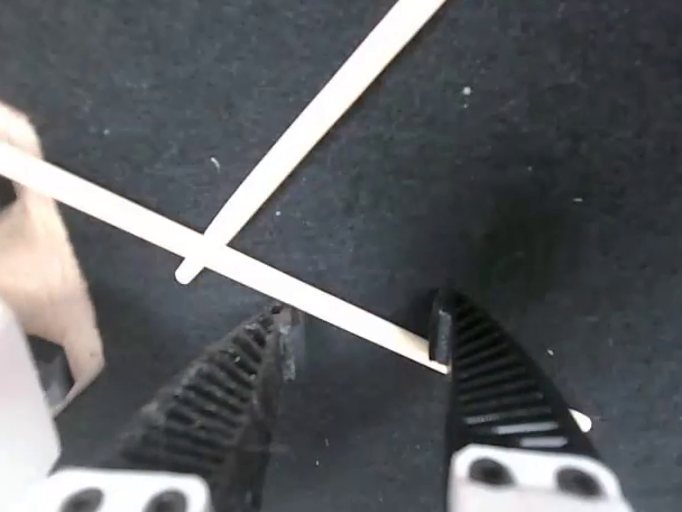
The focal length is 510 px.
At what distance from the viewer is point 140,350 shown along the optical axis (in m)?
0.144

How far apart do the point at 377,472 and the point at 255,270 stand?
0.267 feet

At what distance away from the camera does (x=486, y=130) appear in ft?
0.347

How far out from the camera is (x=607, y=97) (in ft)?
0.334

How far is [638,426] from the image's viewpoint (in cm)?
14.6

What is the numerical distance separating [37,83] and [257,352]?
0.073m

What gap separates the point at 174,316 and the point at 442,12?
0.324ft

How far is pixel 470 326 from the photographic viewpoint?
0.368 feet

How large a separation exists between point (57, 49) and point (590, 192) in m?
0.116

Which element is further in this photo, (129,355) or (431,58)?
(129,355)

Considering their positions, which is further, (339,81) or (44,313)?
(44,313)

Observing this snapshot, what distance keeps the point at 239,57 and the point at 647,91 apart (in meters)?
0.082

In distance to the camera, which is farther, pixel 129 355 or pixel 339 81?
pixel 129 355

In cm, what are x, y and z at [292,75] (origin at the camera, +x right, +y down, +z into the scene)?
(-1.0, -3.7, 10.3)

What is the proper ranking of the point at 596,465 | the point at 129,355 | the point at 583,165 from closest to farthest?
the point at 596,465
the point at 583,165
the point at 129,355

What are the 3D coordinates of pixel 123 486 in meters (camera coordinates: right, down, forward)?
(-0.032, 0.034, 0.076)

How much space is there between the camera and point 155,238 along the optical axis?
0.404ft

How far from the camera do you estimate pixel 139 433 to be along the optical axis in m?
0.089

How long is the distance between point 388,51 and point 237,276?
0.212ft

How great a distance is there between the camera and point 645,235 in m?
0.116

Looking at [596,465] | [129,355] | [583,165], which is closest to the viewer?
[596,465]

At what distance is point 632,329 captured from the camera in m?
0.129

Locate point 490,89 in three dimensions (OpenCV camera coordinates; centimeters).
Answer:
(3.0, -3.3, 10.2)
